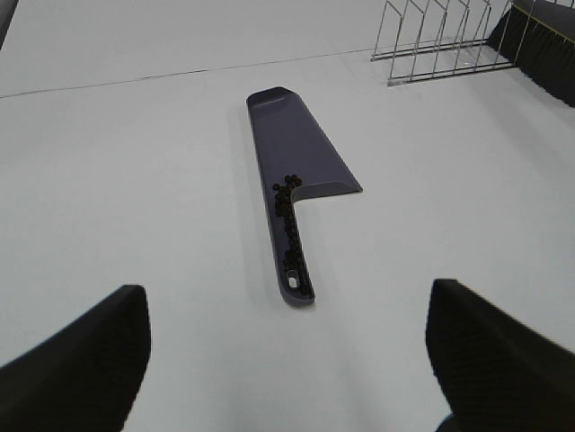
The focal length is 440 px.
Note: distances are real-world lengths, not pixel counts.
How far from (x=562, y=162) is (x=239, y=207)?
1.076ft

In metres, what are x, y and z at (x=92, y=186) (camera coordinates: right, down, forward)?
(-0.189, -0.009, 0.434)

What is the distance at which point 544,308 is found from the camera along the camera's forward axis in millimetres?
344

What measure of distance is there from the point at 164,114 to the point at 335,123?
0.636 feet

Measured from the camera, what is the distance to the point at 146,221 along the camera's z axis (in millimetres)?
405

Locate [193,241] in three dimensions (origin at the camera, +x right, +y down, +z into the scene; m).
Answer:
(-0.081, 0.040, 0.389)

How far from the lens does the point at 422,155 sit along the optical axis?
1.508ft

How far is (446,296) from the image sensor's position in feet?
0.364

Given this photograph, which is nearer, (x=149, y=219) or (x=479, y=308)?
(x=479, y=308)

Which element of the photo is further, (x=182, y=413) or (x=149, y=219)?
(x=149, y=219)

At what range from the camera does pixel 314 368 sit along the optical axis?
12.34 inches

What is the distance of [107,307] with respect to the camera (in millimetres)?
100

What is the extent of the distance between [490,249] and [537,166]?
0.421 ft

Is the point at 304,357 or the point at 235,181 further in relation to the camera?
the point at 235,181

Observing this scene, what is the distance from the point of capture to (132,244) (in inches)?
15.31

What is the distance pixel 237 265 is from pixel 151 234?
86 mm

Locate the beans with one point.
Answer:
(289, 211)

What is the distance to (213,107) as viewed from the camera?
51.4cm
